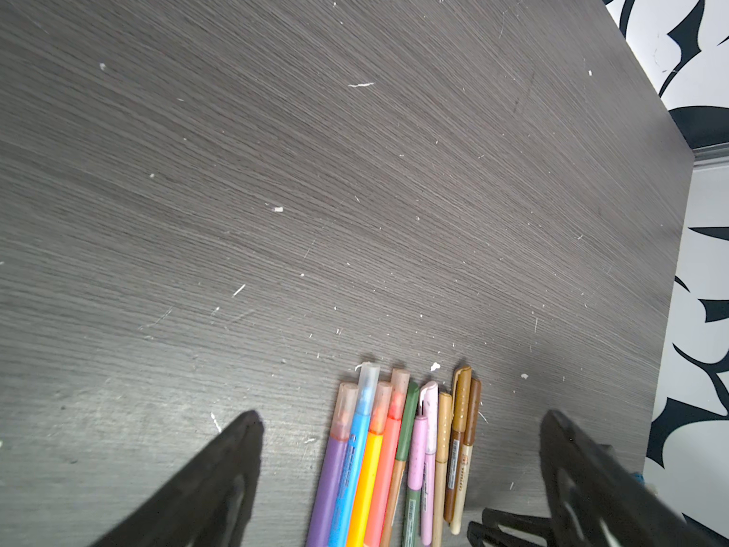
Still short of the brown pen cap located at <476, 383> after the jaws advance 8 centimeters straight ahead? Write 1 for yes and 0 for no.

1

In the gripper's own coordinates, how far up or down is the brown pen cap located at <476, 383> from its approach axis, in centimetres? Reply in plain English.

Go 16.6 centimeters down.

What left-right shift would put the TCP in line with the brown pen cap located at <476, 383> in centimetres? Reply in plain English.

That's 8.2 centimeters to the right.

